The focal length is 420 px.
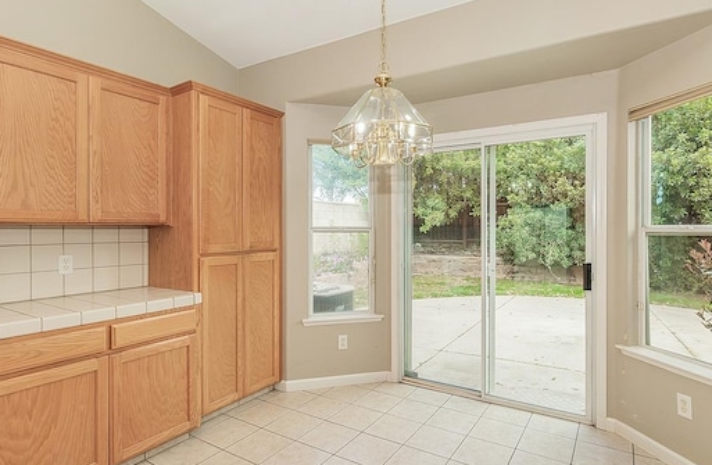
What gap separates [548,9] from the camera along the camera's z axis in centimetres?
238

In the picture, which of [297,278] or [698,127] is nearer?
[698,127]

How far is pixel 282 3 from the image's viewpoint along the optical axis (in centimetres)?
295

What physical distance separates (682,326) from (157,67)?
3.94 m

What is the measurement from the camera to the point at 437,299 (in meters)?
3.62

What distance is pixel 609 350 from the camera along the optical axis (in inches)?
109

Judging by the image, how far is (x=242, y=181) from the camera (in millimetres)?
3212

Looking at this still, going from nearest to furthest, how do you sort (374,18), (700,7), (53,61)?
(700,7), (53,61), (374,18)

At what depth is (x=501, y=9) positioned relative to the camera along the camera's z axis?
253cm

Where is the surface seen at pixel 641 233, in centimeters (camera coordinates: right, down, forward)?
(186, 1, 263)

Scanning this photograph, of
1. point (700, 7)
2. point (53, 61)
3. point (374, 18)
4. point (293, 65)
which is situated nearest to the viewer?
point (700, 7)

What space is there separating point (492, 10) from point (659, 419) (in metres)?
2.69

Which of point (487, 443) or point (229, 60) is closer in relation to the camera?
point (487, 443)

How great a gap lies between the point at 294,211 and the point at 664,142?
105 inches

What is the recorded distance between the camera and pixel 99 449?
2287mm

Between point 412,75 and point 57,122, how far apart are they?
85.1 inches

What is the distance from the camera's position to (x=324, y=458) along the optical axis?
2.50 m

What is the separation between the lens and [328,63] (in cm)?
332

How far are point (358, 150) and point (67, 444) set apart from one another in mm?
2049

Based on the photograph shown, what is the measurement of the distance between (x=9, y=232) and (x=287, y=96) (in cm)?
208

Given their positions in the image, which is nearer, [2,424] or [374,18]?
[2,424]

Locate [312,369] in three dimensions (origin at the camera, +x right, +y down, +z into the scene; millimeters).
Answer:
(-359, 1168, 3596)

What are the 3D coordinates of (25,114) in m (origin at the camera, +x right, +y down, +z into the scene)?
(-1.72, -0.62, 2.31)
